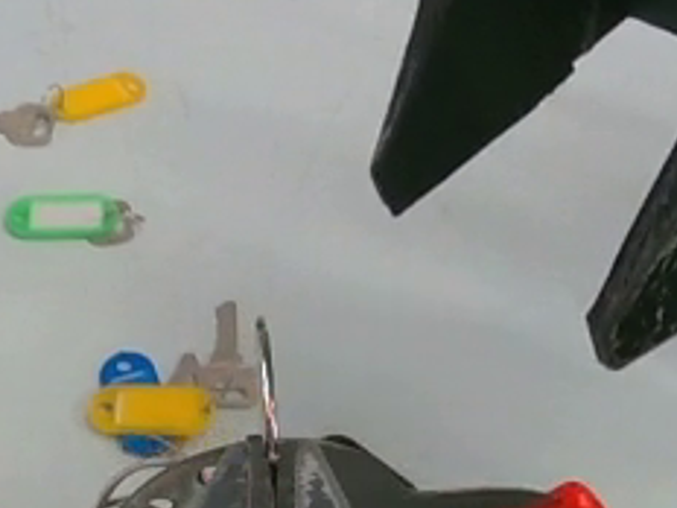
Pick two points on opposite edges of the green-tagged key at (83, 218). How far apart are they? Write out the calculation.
Actual size ≈ 5.9 cm
Edges: (4, 218), (141, 218)
Size in pixels = 141 - 4 = 137 px
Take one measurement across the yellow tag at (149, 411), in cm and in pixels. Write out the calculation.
Actual size ≈ 4.6 cm
Edges: (89, 411), (208, 411)
Size in pixels = 208 - 89 = 119 px
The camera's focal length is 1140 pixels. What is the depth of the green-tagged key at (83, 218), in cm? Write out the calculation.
Depth = focal length · actual size / size in pixels = 1140 · 5.9 / 137 = 49.1 cm
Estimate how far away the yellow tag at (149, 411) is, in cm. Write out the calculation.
Depth = focal length · actual size / size in pixels = 1140 · 4.6 / 119 = 44.1 cm
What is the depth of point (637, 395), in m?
0.475
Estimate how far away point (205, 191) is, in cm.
52.0
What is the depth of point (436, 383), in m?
0.469
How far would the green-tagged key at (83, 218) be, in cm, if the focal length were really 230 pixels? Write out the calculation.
Depth = focal length · actual size / size in pixels = 230 · 5.9 / 137 = 9.9 cm
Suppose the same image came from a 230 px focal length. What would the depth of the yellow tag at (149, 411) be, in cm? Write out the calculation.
Depth = focal length · actual size / size in pixels = 230 · 4.6 / 119 = 8.9 cm
